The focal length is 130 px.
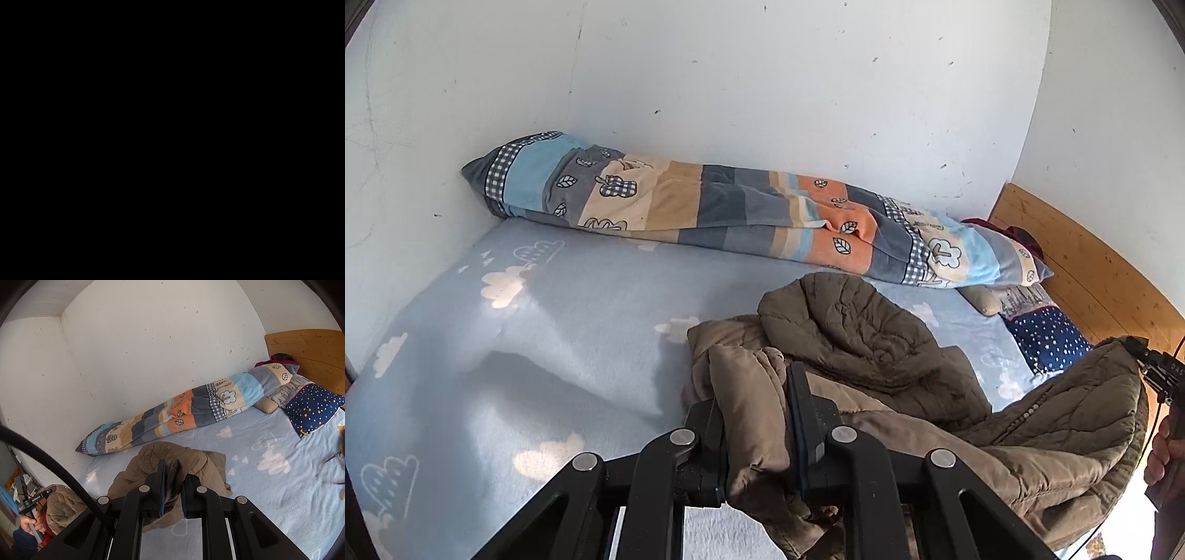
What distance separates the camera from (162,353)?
1.02 metres

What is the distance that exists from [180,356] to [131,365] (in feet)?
1.53

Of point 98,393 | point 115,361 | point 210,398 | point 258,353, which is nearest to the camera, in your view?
point 210,398

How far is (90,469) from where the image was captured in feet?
2.97

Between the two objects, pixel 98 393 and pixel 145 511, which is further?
pixel 98 393

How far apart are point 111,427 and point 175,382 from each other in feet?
2.38

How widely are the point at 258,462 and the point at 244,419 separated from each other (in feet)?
1.06

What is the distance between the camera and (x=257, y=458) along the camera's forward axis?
1.288ft

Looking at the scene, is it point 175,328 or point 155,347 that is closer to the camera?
point 175,328

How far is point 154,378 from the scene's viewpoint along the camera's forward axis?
1142 mm

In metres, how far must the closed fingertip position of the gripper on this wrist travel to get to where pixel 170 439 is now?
0.68

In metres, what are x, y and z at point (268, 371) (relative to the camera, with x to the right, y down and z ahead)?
(0.544, -0.311, 0.526)

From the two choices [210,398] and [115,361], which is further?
[115,361]

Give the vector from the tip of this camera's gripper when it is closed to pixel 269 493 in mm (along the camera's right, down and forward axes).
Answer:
(286, 154, 134)

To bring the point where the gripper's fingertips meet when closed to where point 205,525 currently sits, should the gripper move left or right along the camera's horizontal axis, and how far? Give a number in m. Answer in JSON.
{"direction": "right", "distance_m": 0.017}

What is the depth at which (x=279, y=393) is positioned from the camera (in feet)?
1.79

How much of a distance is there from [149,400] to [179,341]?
63.2 centimetres

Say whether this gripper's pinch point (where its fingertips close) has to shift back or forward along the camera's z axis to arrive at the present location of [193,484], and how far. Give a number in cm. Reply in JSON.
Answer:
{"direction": "back", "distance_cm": 4.4}

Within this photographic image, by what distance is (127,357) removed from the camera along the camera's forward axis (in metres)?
1.07

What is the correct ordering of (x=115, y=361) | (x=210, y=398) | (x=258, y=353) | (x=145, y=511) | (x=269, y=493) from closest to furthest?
1. (x=145, y=511)
2. (x=269, y=493)
3. (x=210, y=398)
4. (x=258, y=353)
5. (x=115, y=361)

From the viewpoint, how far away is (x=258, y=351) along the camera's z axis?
85.2 cm

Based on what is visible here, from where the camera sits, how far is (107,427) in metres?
1.17

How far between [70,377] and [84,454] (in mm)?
870

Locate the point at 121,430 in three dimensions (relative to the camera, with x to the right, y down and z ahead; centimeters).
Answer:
(-37.6, 2.3, 96.5)

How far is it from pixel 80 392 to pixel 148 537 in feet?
4.94

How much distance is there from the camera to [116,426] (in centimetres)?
110.7

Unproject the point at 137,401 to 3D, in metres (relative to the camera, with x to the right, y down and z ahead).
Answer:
(-0.329, -0.265, 1.282)
